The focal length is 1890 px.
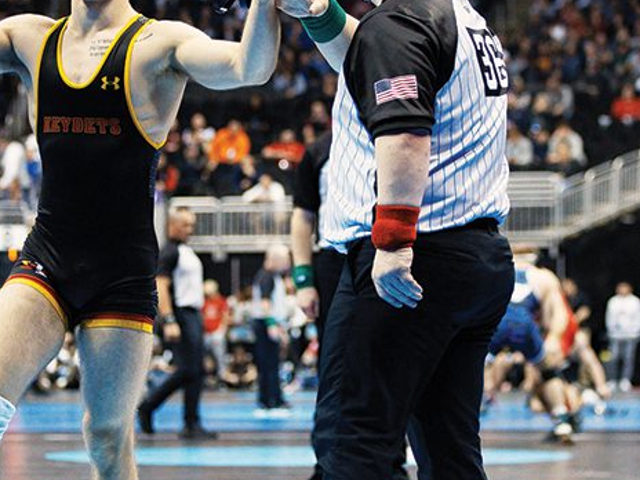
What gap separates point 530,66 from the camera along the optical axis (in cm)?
3233

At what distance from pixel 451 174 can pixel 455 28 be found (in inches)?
16.4

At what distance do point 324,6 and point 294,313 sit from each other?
17.9 metres

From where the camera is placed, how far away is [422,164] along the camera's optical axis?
16.7 feet

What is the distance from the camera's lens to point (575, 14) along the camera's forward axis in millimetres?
34192

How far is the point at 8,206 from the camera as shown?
2622cm

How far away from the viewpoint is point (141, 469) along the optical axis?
12.5 metres

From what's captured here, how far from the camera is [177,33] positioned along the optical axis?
6.12 m

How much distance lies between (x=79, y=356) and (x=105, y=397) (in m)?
0.28

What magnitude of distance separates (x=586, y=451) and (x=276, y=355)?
228 inches

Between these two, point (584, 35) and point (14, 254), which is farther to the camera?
point (584, 35)

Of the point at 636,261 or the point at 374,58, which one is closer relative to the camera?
the point at 374,58

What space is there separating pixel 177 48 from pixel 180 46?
0.7 inches

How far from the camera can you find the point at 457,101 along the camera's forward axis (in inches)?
213

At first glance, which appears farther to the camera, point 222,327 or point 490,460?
point 222,327

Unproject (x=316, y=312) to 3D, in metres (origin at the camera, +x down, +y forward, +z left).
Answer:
(0.36, 9.42, 0.02)

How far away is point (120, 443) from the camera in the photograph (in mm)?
6119

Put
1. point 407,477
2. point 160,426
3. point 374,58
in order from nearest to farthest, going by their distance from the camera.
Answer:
point 374,58, point 407,477, point 160,426

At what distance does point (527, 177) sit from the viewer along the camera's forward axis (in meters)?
29.0

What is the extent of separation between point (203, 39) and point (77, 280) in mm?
872

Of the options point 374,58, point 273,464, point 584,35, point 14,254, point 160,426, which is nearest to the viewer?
point 374,58

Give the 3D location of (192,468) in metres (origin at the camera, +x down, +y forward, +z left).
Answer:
(1.52, 12.52, 0.85)

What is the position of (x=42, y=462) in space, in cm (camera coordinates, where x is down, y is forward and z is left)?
(155, 1303, 193)
